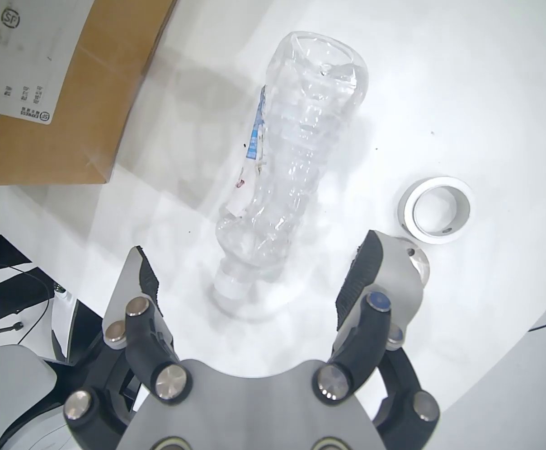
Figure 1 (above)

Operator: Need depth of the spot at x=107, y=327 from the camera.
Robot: approximately 71 millimetres
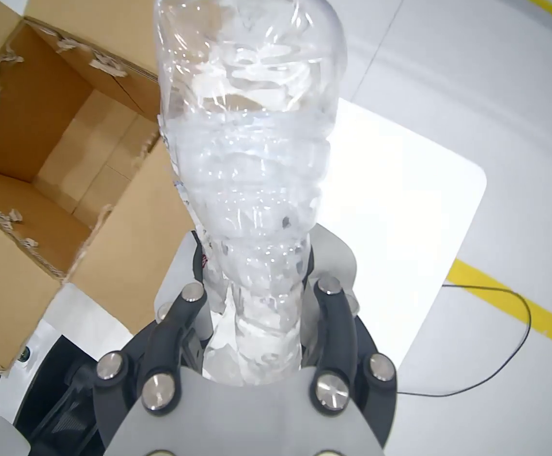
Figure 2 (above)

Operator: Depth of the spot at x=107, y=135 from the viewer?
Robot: approximately 396 millimetres
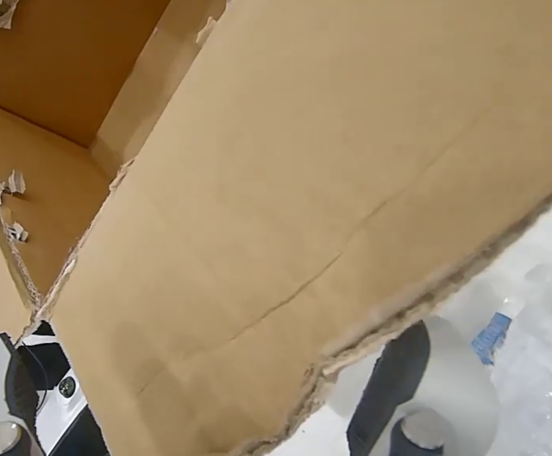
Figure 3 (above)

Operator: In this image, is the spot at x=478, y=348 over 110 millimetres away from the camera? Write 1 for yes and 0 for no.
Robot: 1
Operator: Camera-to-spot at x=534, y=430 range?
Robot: approximately 195 millimetres
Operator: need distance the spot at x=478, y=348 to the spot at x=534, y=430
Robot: approximately 48 millimetres
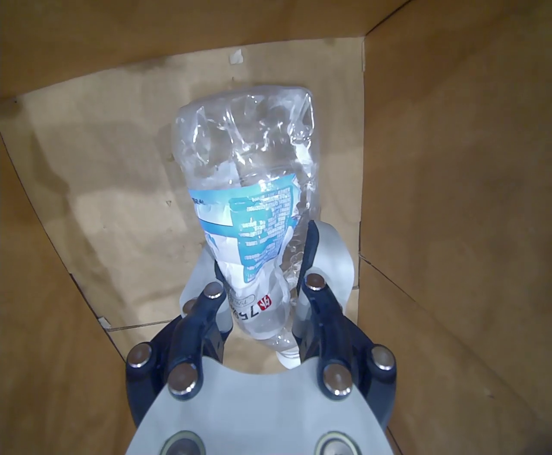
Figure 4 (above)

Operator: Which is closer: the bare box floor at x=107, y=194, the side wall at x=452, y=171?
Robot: the side wall
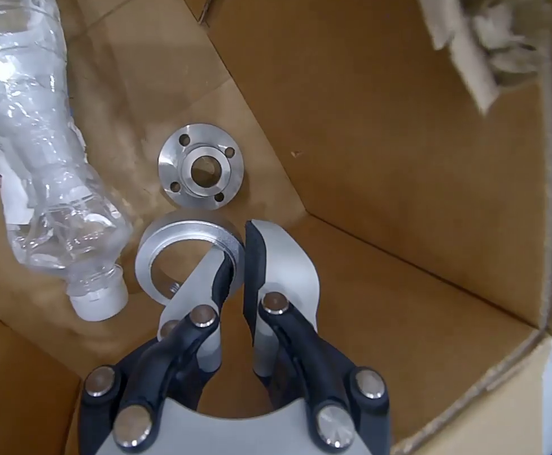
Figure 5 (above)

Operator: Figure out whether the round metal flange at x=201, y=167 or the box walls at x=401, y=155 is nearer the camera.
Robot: the box walls
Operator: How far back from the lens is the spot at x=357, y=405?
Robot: approximately 62 millimetres
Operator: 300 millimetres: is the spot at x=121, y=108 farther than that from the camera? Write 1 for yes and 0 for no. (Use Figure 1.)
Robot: 0
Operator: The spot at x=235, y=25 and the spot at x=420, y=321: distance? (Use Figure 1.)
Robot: approximately 302 millimetres
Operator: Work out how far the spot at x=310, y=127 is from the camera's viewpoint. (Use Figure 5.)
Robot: approximately 136 millimetres
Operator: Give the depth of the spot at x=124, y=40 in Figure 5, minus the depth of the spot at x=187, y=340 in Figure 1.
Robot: -110 millimetres
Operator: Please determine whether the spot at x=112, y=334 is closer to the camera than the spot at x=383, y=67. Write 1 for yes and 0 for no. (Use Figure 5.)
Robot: 0
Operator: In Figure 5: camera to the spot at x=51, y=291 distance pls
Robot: approximately 168 millimetres
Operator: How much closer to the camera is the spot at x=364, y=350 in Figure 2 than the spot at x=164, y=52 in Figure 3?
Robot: 338 millimetres
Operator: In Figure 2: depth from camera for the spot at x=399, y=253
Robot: approximately 375 millimetres
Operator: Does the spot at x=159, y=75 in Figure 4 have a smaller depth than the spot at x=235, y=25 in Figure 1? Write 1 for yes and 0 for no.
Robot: 1
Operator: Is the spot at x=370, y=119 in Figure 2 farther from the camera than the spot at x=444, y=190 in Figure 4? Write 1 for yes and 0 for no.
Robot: 1
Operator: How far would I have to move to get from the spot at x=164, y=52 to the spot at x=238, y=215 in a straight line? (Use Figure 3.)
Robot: approximately 366 millimetres
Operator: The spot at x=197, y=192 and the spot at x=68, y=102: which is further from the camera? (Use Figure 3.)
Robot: the spot at x=68, y=102
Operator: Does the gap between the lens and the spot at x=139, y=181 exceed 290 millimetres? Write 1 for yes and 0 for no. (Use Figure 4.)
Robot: 0
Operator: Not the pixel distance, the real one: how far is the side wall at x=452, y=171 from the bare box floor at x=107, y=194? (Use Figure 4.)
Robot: approximately 186 millimetres
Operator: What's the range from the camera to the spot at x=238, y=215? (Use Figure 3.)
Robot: approximately 111 millimetres
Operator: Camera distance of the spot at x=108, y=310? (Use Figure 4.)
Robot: approximately 161 millimetres
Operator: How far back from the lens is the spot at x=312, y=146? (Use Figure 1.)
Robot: approximately 125 millimetres
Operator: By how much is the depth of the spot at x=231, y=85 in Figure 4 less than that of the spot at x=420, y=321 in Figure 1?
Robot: 73 millimetres
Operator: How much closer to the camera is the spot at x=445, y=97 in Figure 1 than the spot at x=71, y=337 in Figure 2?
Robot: 212 millimetres
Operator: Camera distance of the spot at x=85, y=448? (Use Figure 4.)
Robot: approximately 125 millimetres
